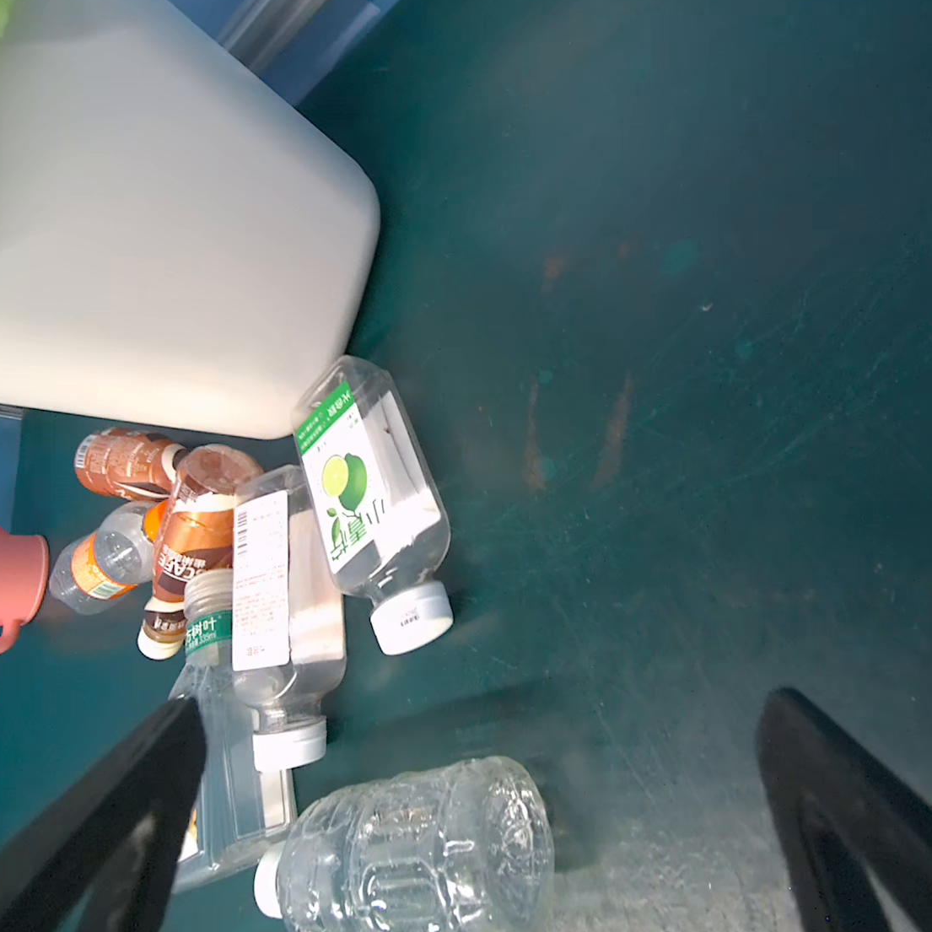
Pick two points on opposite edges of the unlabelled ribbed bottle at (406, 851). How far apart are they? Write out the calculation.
Physical size ≈ 12.6 cm
Edge pixels: (282, 851), (554, 851)
Size in the image = 554 - 282 = 272 px
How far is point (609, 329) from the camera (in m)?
0.286
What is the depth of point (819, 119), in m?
0.246
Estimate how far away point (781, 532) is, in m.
0.223
